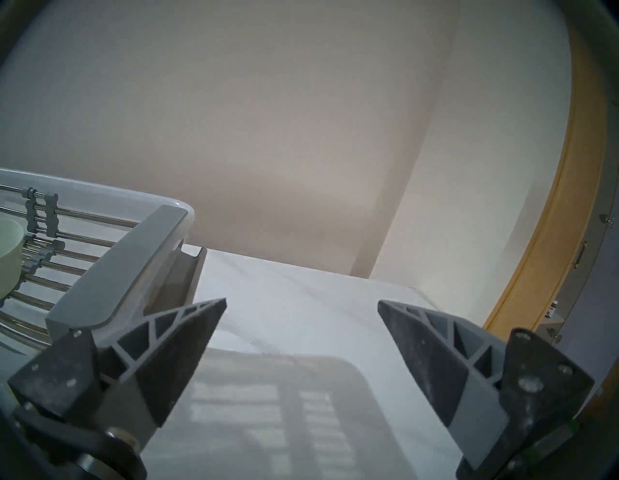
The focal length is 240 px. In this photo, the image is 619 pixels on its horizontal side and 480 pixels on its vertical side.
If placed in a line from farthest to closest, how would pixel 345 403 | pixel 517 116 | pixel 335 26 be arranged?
pixel 335 26 → pixel 517 116 → pixel 345 403

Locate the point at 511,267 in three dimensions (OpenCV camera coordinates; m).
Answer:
(0.621, 0.092, 0.625)

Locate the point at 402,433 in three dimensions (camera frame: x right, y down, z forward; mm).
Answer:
(153, 308, 318)

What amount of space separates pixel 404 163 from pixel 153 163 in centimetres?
102.6

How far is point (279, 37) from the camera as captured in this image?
0.740 m

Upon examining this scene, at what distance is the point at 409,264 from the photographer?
37.44 inches

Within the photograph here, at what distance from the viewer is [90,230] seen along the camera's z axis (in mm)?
253

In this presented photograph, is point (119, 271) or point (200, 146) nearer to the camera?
point (119, 271)

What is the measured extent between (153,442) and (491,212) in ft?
3.006

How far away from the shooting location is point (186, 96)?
76.1 centimetres

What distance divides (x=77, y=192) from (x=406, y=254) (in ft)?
3.374

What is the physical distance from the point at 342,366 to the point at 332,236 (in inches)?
27.43

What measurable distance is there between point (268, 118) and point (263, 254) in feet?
1.835

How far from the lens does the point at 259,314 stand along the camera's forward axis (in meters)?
0.503

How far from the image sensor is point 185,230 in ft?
0.840

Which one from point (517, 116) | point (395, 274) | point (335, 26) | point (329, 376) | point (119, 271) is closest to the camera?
point (119, 271)

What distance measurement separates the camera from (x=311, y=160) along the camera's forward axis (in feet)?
3.061

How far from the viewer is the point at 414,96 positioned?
909 millimetres

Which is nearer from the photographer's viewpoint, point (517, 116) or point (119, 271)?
point (119, 271)

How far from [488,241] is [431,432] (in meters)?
0.565

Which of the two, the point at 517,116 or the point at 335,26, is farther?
the point at 335,26

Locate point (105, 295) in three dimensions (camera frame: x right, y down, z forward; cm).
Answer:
(-11.4, 3.3, 11.8)

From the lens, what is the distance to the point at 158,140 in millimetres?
798
